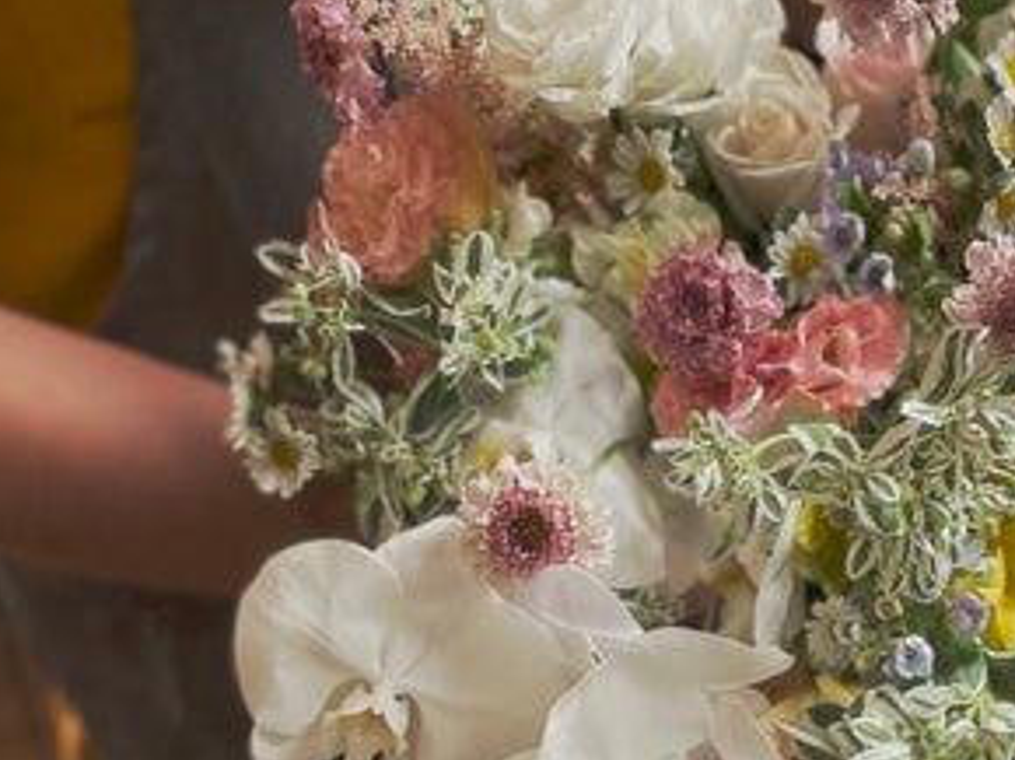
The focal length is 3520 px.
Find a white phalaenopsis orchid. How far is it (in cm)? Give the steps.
Position in the image: (393, 660)
Edges: (236, 642), (575, 674)
Apparent size = √((575 − 236)² + (674 − 642)²) = 341 px
Actual size ≈ 9.9 cm
Depth = focal length × actual size / apparent size = 3520 × 9.9 / 341 = 102.2 cm
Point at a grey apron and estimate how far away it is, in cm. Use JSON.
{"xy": [232, 124], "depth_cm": 115.6}
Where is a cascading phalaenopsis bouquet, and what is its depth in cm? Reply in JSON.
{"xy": [687, 509], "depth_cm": 106.4}
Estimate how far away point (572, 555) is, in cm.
100.7
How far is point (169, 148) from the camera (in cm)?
117.2
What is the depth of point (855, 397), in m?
1.024
